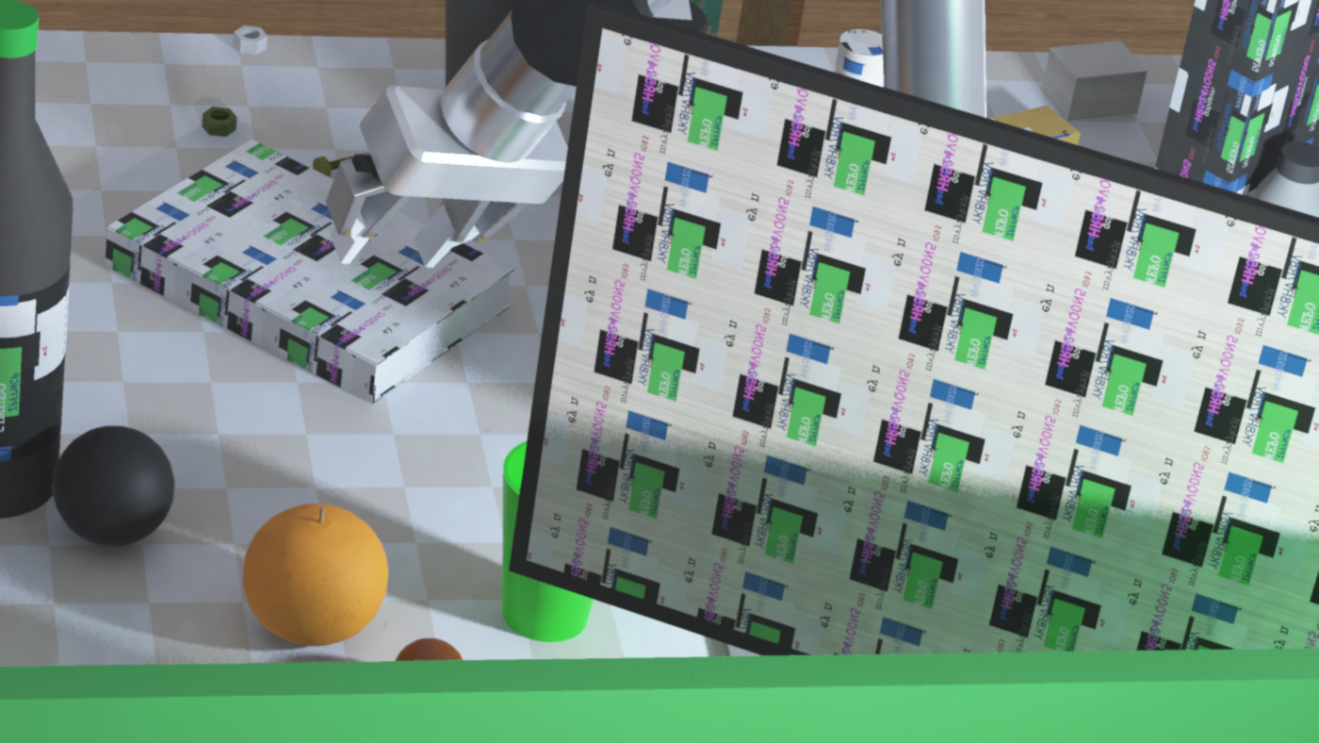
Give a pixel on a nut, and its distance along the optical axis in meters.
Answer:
[219,122], 2.499 meters

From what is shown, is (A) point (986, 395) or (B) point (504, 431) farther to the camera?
(B) point (504, 431)

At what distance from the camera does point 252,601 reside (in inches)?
81.73

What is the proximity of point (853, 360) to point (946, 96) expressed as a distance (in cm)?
23.6

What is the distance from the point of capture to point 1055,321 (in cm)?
180.8

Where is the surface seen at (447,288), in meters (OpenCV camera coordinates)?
(-0.128, -0.050, 2.346)

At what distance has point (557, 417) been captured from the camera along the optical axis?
76.28 inches

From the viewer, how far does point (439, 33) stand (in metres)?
4.003

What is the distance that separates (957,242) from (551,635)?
0.429m

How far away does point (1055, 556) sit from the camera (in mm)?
1877

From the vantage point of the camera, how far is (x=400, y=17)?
401.9 cm

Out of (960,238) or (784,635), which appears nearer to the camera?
(960,238)

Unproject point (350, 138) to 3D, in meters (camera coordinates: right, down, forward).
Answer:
(-0.200, -0.151, 2.524)

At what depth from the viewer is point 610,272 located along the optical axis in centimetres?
188.1

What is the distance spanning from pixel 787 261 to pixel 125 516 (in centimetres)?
45.9

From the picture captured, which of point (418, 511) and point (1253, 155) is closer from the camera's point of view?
point (418, 511)

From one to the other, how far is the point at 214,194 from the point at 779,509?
60.8 centimetres

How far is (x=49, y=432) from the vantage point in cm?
214.3
